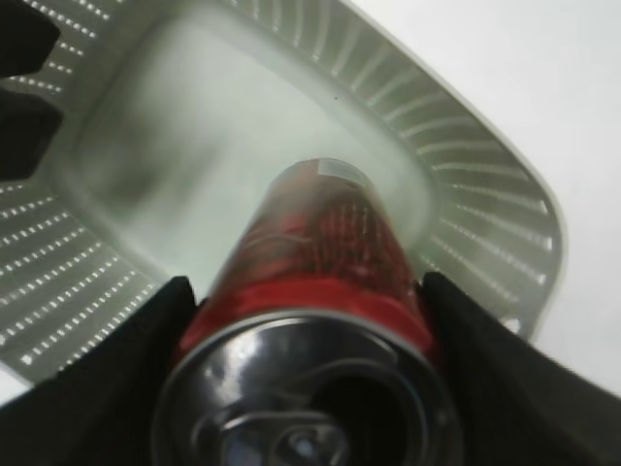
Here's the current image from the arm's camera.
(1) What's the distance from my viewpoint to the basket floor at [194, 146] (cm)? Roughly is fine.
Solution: About 25 centimetres.
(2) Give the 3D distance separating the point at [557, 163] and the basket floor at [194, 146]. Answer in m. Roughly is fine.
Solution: approx 0.20 metres
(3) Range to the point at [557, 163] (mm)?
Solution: It's about 263 millimetres away.
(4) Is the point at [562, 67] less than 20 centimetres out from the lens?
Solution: no
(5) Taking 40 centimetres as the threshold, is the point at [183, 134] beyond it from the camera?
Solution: no
